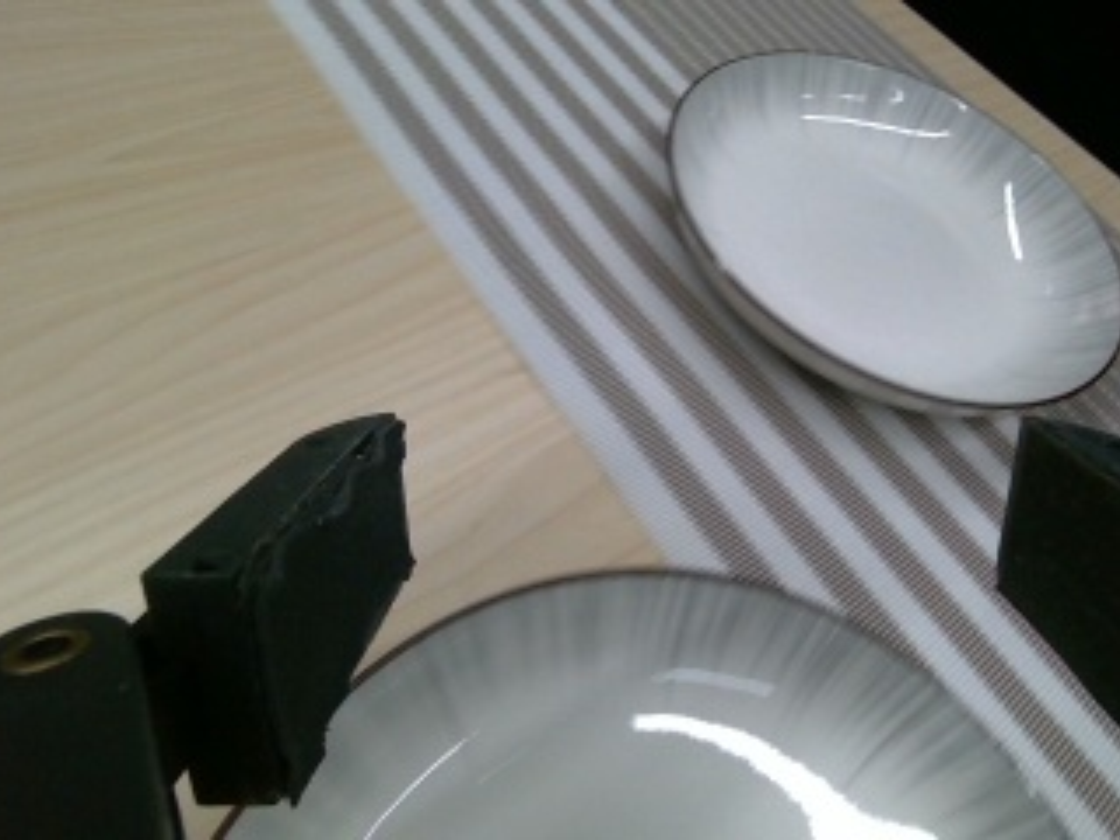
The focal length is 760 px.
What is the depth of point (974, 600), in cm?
23.4
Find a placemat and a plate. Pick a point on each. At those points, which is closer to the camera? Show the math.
Placemat: pixel (803, 491), depth ~ 24.1 cm
Plate: pixel (897, 239), depth ~ 32.3 cm
Compare the depths: 24.1 < 32.3
Closer to the camera: placemat
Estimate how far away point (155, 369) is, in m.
0.210
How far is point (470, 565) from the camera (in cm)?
20.2
